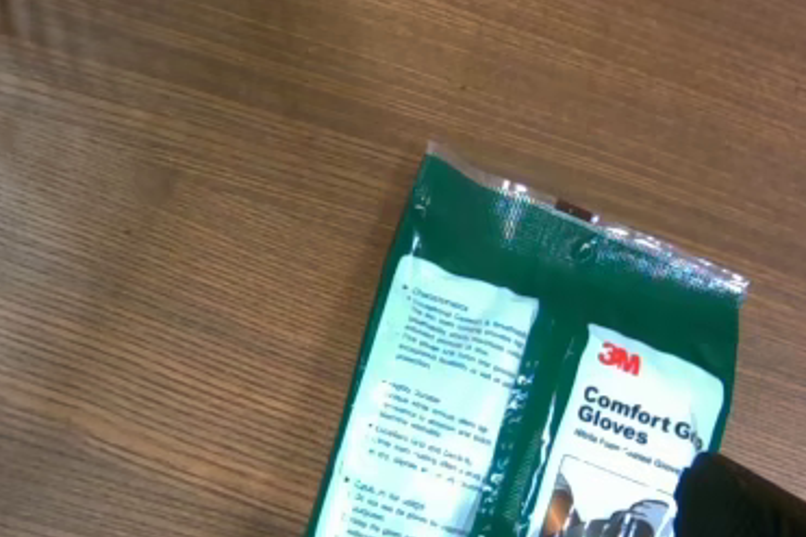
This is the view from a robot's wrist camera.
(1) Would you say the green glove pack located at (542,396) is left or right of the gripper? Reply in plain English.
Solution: The green glove pack located at (542,396) is positioned to the gripper's right.
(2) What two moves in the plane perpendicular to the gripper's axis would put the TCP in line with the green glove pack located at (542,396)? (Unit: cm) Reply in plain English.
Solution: The sideways and vertical offset from the gripper's axis to the green glove pack located at (542,396) is 8.0 cm right and 7.9 cm down.
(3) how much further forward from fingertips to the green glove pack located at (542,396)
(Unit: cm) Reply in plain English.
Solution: The approach-axis offset between the TCP and the green glove pack located at (542,396) is 12.3 cm.
